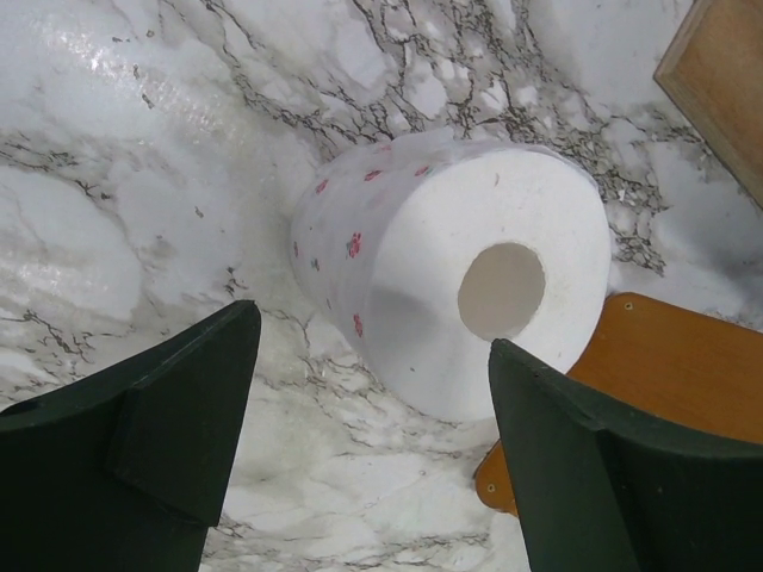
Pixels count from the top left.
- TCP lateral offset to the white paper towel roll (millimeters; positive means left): -24
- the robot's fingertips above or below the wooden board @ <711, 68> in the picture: below
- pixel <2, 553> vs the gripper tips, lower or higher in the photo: lower
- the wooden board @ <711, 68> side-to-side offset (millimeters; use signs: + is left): -235
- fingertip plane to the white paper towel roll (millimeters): 32
